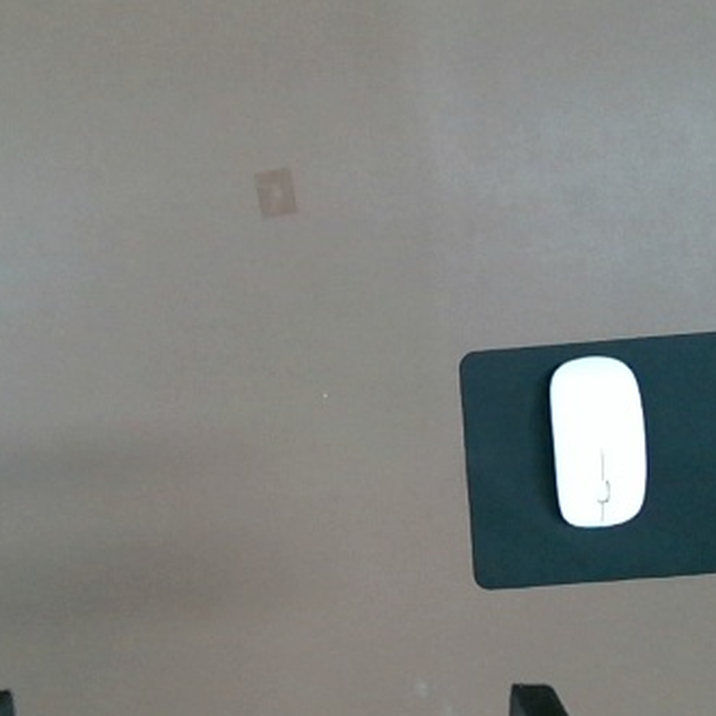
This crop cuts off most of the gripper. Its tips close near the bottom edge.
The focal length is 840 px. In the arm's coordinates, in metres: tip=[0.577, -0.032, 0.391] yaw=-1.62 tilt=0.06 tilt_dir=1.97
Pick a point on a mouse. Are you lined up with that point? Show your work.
Mouse: pixel (594, 393)
Going straight down, the gripper lands at: (334, 413)
Gap right in the image ≈ 0.168 m
Gap up in the image ≈ 0.012 m
Image right, in the arm's axes = (cos(yaw), sin(yaw)) = (cos(-1.62), sin(-1.62)) = (-0.049, -0.999)
Image up, in the arm's axes = (-sin(yaw), cos(yaw)) = (0.999, -0.049)
Move = gap right × image right + gap up × image up = 0.168 × (-0.049, -0.999) + 0.012 × (0.999, -0.049) = (0.004, -0.168) m
New position = tip + move = (0.577, -0.032) + (0.004, -0.168) = (0.581, -0.200) m
Distance to move = √(0.004² + (-0.168)²) = 0.168 m
Lined up (within 0.02 m)? 0.168 ≥ 0.02, so no
